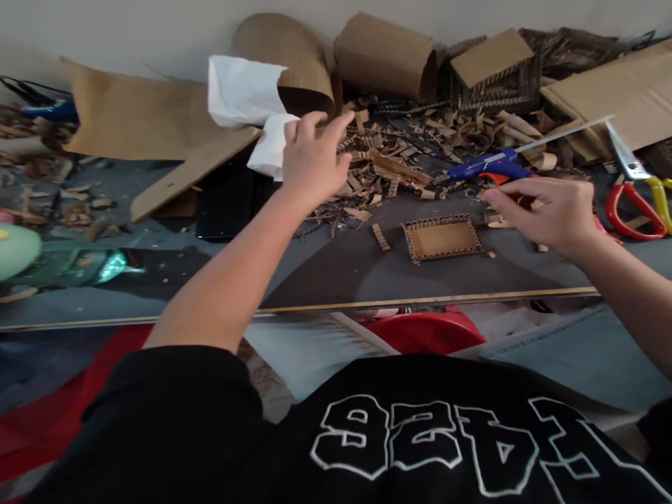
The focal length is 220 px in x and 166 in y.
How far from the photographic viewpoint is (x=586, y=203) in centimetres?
14.4

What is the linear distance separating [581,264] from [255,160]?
480 mm

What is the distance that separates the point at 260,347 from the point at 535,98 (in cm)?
72.9

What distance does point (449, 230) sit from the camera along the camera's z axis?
0.925 feet

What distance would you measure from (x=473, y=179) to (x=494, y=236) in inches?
4.97

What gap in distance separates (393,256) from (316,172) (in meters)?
0.169

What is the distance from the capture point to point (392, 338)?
491 millimetres

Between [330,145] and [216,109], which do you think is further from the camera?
[216,109]

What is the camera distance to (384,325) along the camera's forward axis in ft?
1.648

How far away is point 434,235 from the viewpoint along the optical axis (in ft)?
0.938

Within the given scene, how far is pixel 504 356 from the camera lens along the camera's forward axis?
30.4cm

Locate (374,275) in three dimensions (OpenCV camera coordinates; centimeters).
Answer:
(5.5, 4.3, 30.1)

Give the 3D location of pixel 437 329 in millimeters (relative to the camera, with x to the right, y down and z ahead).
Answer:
(236, 240, 469)

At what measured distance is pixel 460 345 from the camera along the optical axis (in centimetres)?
45.6

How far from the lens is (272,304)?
0.432 metres

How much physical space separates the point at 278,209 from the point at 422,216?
0.195 meters

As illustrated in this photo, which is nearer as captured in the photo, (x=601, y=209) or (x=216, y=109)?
(x=601, y=209)

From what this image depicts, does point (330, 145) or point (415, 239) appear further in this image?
point (415, 239)

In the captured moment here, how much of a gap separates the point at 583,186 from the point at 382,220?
233 mm

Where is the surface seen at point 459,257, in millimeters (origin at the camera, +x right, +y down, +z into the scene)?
(169, 9, 271)

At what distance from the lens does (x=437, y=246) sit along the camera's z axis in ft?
0.926
